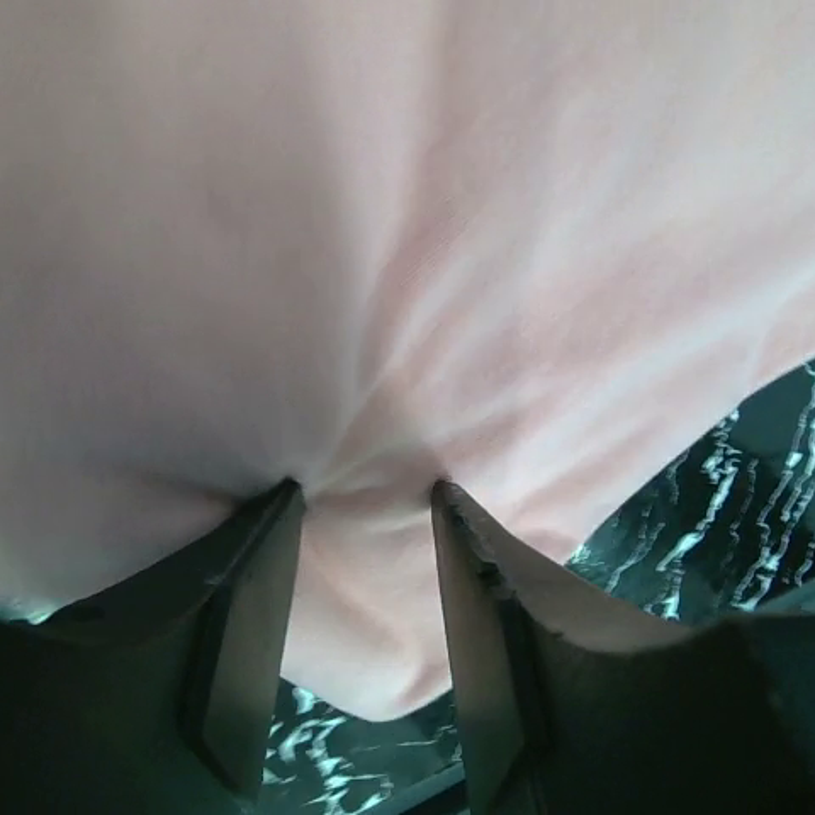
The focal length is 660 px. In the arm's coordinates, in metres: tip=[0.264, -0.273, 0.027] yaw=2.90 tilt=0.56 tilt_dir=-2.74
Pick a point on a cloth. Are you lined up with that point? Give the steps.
Cloth: at (165, 258)
Going straight down, the gripper lands at: (358, 496)
Offset right in the picture ≈ -0.035 m
Offset up in the picture ≈ 0.059 m
Picture right, in the arm's axes = (cos(yaw), sin(yaw)) = (cos(2.90), sin(2.90)) = (-0.971, 0.239)
Picture up, in the arm's axes = (-sin(yaw), cos(yaw)) = (-0.239, -0.971)
Move = offset right × picture right + offset up × picture up = -0.035 × (-0.971, 0.239) + 0.059 × (-0.239, -0.971) = (0.020, -0.066) m
Target = tip + move = (0.264, -0.273) + (0.020, -0.066) = (0.284, -0.339) m
Distance to move = √(0.020² + (-0.066)²) = 0.069 m
Lined up (within 0.02 m)? 0.069 ≥ 0.02, so no
